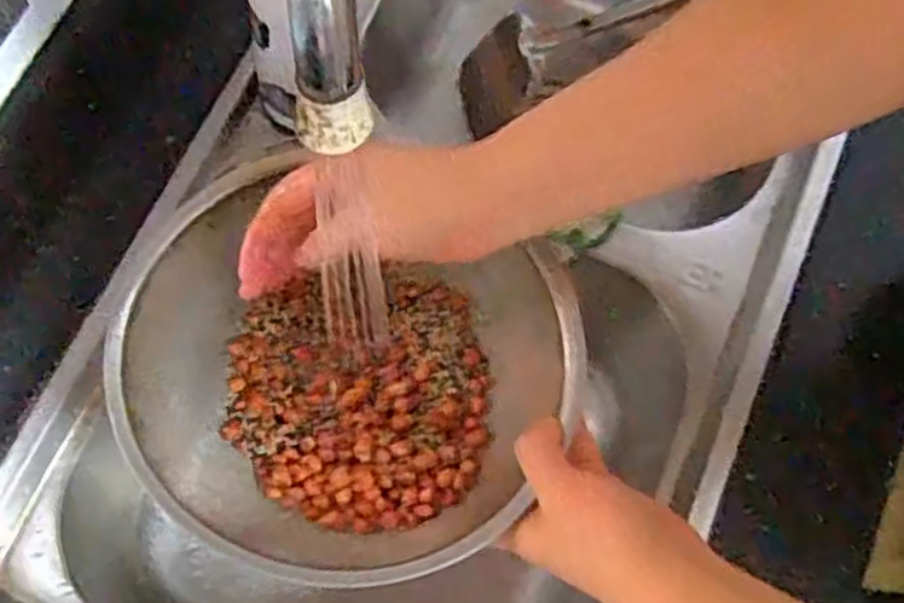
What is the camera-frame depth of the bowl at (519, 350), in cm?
46.8
